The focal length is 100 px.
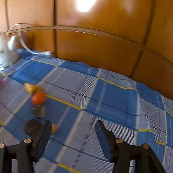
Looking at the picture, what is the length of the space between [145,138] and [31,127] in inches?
11.69

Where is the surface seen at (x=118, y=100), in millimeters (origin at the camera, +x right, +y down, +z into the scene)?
(105, 43, 306)

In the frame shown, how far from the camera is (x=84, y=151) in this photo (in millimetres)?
178

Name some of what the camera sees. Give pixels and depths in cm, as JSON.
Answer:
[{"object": "checked desk", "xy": [106, 96], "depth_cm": 30.9}]

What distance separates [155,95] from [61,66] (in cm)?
44.8

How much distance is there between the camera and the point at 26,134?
0.583 ft

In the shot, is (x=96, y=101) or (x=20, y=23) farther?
(x=20, y=23)

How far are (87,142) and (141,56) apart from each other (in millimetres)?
375

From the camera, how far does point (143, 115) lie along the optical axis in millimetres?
249

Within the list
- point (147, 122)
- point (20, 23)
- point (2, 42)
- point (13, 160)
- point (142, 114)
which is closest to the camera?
point (13, 160)

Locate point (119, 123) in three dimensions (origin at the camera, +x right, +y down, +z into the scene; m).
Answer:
(0.096, 0.101, 0.244)

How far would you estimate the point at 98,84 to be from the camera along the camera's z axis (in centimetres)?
34.5

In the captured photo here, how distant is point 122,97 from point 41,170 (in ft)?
1.04

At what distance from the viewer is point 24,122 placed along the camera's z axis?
20.0 cm

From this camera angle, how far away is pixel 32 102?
9.84 inches

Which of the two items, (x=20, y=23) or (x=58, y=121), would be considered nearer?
(x=58, y=121)

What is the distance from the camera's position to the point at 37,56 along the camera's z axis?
44.3 centimetres

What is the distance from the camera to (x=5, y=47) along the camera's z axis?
299 mm
